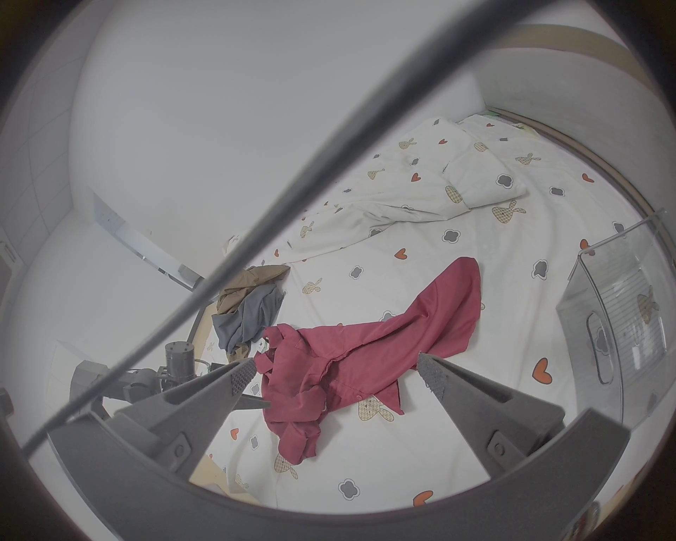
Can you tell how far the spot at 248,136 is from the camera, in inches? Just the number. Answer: 32.6
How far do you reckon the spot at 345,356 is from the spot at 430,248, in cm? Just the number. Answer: 33.0
